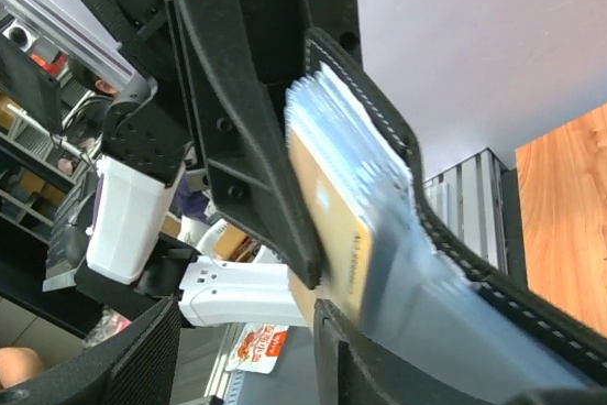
Question: Which side of the thin tan card at (343,228) are the gripper jaws on in the image, right or left?
Answer: left

Question: Would a person carrying the thin tan card at (343,228) over to the card holder at (605,362) have to move it toward the right or the left side of the photo?
Answer: right

Question: Moving the card holder at (605,362) so it sits at the thin tan card at (343,228): farther from the camera, or closer to the camera?
Answer: farther

